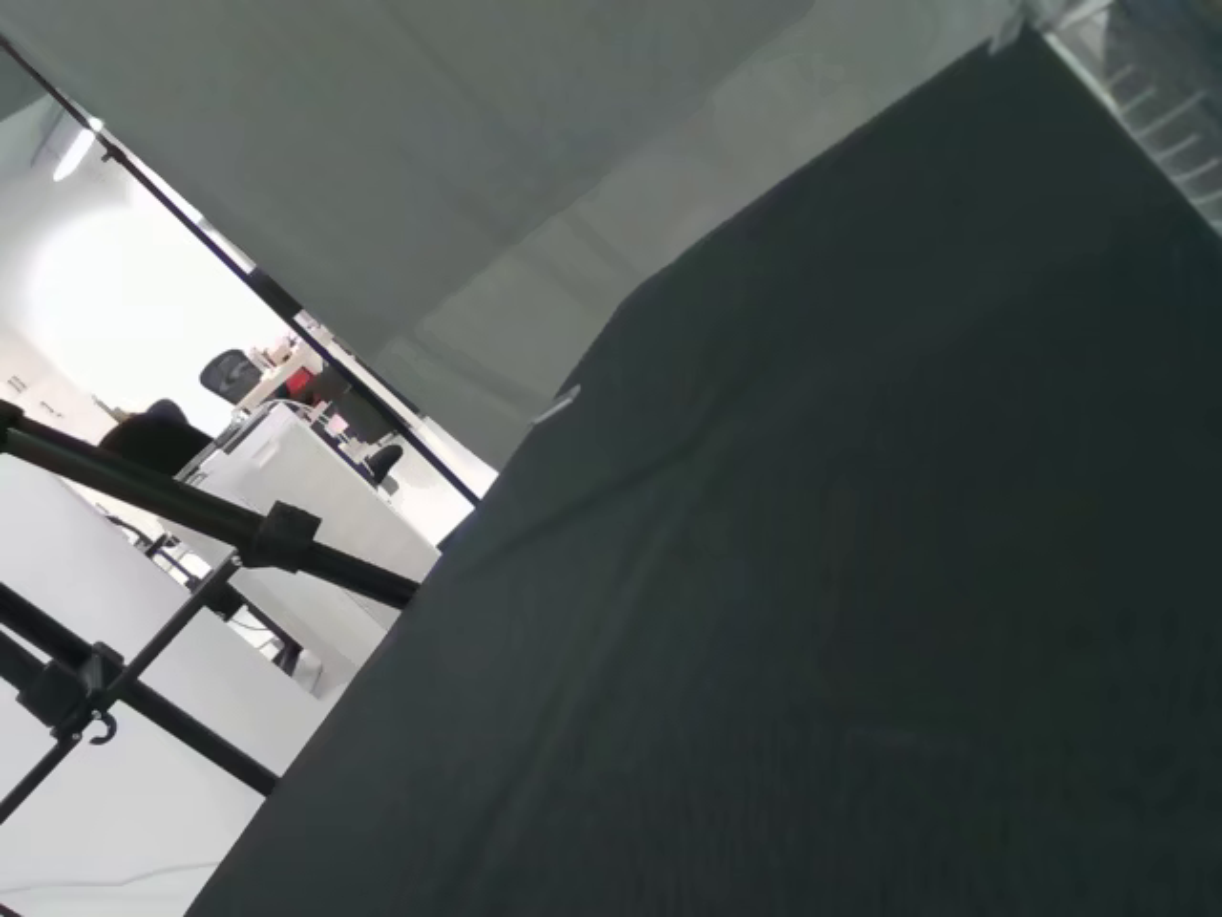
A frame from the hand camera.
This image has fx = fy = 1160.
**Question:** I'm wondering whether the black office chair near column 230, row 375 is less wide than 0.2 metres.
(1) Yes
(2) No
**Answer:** (2)

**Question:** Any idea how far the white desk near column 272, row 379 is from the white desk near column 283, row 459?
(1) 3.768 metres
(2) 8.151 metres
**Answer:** (1)

